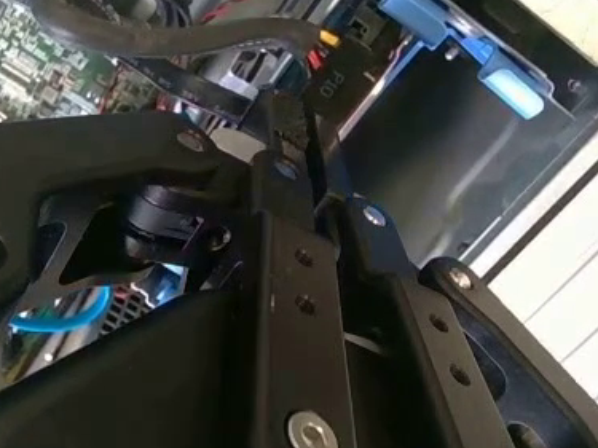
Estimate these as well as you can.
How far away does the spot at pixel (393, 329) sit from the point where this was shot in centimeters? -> 9.6cm
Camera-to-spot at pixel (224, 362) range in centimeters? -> 8.0cm
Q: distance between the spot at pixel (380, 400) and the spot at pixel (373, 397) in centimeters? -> 0.1cm
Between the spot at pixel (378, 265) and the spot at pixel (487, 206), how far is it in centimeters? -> 8.2cm
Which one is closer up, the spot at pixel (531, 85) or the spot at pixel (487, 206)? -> the spot at pixel (531, 85)
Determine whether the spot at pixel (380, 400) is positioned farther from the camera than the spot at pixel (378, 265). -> nope
